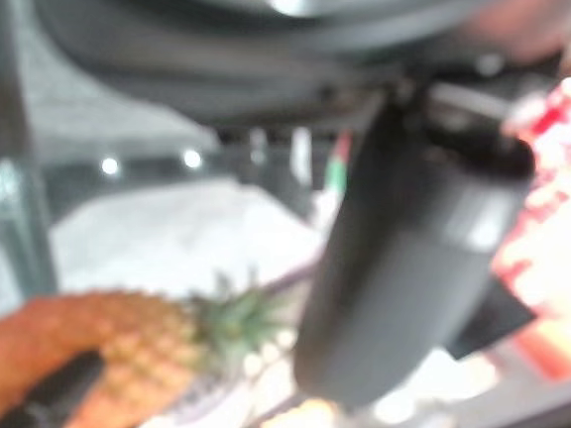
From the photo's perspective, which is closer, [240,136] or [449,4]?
[449,4]

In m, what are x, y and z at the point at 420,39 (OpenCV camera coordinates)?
(0.017, -0.022, 0.038)

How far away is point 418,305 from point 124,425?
0.151 metres

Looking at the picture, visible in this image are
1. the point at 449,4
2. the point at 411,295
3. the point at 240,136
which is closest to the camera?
the point at 449,4

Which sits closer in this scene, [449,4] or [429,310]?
[449,4]

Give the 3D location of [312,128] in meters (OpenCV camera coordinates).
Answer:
(0.006, -0.019, 0.068)

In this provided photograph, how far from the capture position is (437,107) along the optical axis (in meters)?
0.043

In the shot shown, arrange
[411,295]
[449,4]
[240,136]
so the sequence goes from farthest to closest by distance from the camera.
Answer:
[240,136], [411,295], [449,4]

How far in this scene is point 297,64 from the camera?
0.146 ft

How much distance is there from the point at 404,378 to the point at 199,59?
0.082 metres

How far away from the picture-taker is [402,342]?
0.063 meters

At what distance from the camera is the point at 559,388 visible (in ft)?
3.217

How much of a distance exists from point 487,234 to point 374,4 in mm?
37

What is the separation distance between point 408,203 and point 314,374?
5.6 cm

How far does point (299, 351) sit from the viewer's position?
81mm

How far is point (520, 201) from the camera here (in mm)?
43

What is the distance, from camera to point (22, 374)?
119 millimetres

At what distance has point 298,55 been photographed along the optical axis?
4.2 centimetres

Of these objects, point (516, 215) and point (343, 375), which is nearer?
point (516, 215)

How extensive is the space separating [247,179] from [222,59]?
10.3 cm

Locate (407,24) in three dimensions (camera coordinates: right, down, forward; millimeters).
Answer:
(15, -23, 36)

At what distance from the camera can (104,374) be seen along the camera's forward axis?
0.432 feet
